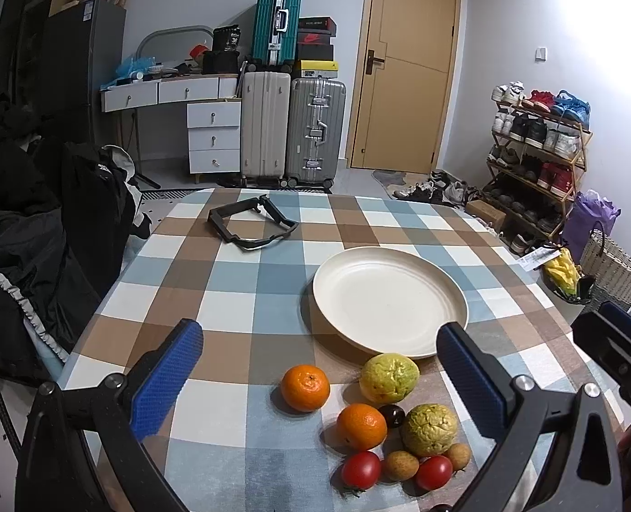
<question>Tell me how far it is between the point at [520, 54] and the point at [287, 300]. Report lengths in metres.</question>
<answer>2.91 metres</answer>
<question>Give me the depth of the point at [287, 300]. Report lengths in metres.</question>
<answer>0.40 metres</answer>
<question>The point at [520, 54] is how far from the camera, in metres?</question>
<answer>1.52 metres</answer>
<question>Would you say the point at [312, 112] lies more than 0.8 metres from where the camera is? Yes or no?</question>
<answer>yes</answer>
